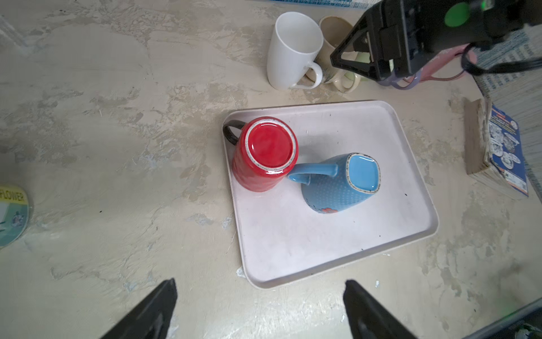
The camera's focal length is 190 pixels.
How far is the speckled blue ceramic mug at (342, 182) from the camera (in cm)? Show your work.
True span ≈ 11.3 cm
Edge pixels: (301, 191), (380, 174)
Span in pixels = sqrt((380 - 301)^2 + (191 - 174)^2) = 81 px
Distance from the camera = focal length * true span / span in pixels = 190 * 11.3 / 81 = 26.5 cm
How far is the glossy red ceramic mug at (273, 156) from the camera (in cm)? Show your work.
True span ≈ 7.9 cm
Edge pixels: (235, 149), (296, 160)
Span in pixels = sqrt((296 - 235)^2 + (160 - 149)^2) = 62 px
Distance from the camera = focal length * true span / span in pixels = 190 * 7.9 / 62 = 24.2 cm
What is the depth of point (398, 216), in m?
0.348
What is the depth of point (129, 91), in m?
0.303
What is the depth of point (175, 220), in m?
0.275
